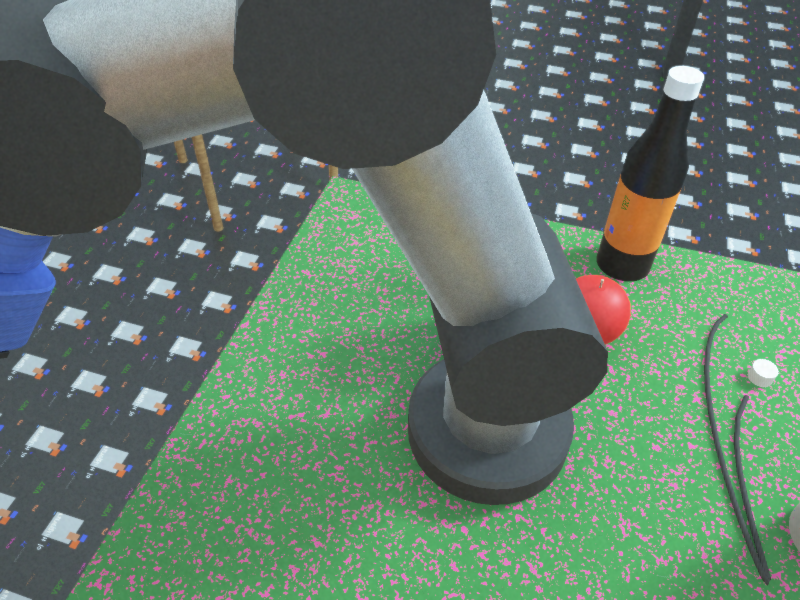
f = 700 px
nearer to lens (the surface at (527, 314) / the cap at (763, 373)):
surface at (527, 314)
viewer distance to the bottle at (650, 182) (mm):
675
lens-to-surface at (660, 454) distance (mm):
624
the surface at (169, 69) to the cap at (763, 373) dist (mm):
593
